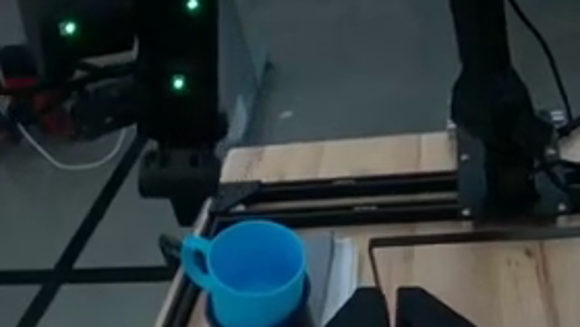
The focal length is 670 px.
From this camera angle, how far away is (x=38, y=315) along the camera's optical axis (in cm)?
211.9

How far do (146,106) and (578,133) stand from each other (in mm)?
604

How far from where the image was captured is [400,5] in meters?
3.381

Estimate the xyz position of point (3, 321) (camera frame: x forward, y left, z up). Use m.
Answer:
(2.130, 0.893, -0.498)

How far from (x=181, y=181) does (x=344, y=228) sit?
38.1 centimetres

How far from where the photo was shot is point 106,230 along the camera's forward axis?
2.399m

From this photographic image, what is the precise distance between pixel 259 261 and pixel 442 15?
2.818 meters

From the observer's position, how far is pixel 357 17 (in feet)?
11.068

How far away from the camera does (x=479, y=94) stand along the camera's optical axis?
67.8cm

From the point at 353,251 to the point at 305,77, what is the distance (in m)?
2.268

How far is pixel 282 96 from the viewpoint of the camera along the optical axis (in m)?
2.893

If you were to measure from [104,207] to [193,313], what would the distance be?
1.858 meters

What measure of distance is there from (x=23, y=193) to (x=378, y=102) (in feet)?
4.751

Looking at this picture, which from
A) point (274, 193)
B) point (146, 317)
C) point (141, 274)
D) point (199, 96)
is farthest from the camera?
point (141, 274)

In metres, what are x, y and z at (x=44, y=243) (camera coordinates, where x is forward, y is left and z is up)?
(2.423, 0.863, -0.285)

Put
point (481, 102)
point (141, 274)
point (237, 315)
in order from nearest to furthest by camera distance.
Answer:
1. point (237, 315)
2. point (481, 102)
3. point (141, 274)

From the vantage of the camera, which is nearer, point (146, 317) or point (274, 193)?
point (274, 193)

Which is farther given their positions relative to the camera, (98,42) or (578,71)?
(578,71)

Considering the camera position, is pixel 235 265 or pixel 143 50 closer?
pixel 143 50

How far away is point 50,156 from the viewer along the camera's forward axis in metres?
2.910

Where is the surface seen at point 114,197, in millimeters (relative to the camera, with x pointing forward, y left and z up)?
(2561, 650, -131)

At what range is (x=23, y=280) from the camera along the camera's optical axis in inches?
89.54

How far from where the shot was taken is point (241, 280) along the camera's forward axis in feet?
1.950
